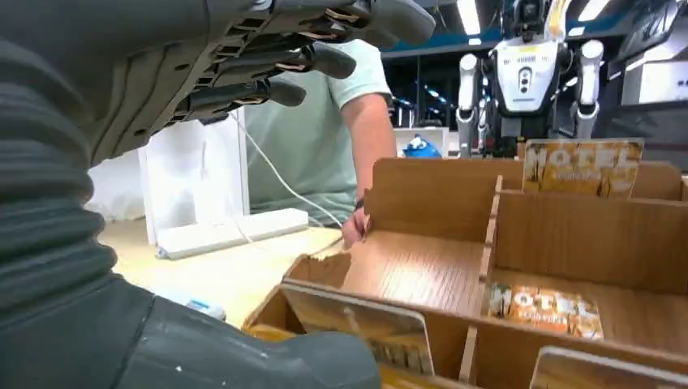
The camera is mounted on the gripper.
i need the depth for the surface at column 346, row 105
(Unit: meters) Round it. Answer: ~0.67 m
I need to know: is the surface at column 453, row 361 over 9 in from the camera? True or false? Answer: false
